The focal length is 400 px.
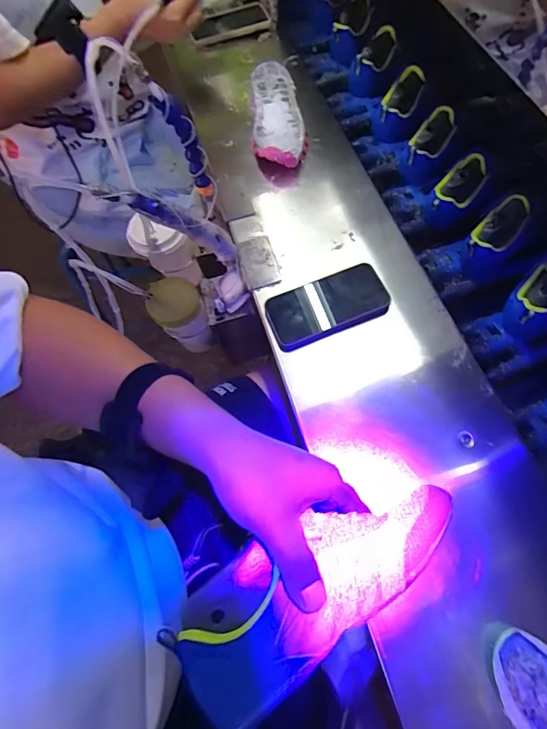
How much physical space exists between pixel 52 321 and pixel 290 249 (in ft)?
1.109

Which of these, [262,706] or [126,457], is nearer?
[262,706]

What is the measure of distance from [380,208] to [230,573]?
54.2 centimetres

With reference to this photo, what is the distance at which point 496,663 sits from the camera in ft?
1.153

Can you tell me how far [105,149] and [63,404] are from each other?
0.664m

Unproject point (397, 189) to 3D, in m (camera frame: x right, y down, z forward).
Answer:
(0.226, -0.313, 0.663)

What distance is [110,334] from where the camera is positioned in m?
0.380

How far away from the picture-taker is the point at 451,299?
57.2cm

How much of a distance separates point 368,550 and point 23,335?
1.017ft

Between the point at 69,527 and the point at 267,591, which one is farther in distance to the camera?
the point at 69,527

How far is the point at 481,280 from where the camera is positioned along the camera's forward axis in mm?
566

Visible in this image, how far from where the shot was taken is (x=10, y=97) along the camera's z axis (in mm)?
647

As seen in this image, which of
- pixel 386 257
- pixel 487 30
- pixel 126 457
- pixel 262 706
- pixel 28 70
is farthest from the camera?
pixel 487 30

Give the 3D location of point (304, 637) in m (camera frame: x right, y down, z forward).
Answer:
(0.023, 0.163, 0.248)

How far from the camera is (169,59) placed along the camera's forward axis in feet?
3.108

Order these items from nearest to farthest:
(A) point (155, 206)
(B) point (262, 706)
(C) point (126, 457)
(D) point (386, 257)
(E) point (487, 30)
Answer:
(B) point (262, 706) → (C) point (126, 457) → (A) point (155, 206) → (D) point (386, 257) → (E) point (487, 30)

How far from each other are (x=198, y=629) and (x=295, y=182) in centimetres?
61.7

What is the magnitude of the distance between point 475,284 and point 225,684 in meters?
0.561

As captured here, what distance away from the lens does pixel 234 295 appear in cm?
61.6

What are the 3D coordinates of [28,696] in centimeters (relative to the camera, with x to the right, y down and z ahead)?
(-13.4, 18.8, 26.8)

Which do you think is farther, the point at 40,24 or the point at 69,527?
the point at 40,24

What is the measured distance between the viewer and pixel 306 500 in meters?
0.283

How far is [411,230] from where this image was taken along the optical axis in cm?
63.6
